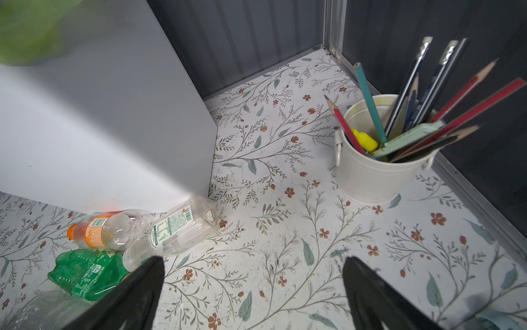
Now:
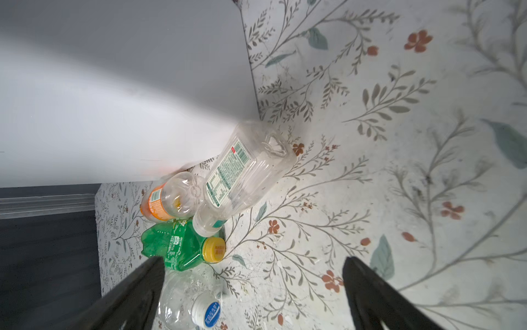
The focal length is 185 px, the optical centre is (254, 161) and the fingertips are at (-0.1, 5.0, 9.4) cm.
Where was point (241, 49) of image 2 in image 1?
[211, 147]
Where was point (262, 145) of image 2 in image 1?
[202, 213]
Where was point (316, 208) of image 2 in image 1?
[221, 266]
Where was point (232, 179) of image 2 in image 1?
[175, 229]
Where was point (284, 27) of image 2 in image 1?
[239, 150]
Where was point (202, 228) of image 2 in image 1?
[131, 262]
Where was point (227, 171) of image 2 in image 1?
[174, 223]
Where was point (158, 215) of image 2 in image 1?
[90, 240]
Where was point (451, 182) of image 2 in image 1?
[285, 265]
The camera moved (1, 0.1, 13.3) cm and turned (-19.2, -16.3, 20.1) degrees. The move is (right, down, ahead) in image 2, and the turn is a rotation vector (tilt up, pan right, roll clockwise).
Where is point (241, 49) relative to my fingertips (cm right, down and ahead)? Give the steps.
In image 1: (211, 147)
Lens distortion: small, but non-square pixels can throw off triangulation
Depth by eye ≈ 25.0 cm
Right of the camera ≈ -1.7 cm
Down from the camera ≈ -14.2 cm
From the fingertips = (right, down, depth) - fingertips = (-1.7, -14.2, 25.0) - (-0.1, 5.0, 9.4) = (-1.6, -19.2, 15.6) cm
Between the fingers? no
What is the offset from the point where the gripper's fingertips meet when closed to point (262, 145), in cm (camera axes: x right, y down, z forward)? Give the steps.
In image 1: (202, 213)
Lens distortion: small, but non-square pixels can throw off triangulation
Depth by eye ≈ 17.1 cm
Right of the camera = (x - centre x) × depth / focal length = (262 - 254) × 17.1 / 185 = 0.7 cm
Down from the camera = (y - centre y) × depth / focal length = (145 - 161) × 17.1 / 185 = -1.5 cm
From the fingertips = (right, down, depth) - fingertips = (0.7, -1.5, 17.1) - (-0.1, 5.0, 9.4) = (0.8, -6.5, 7.7) cm
Between the fingers? no
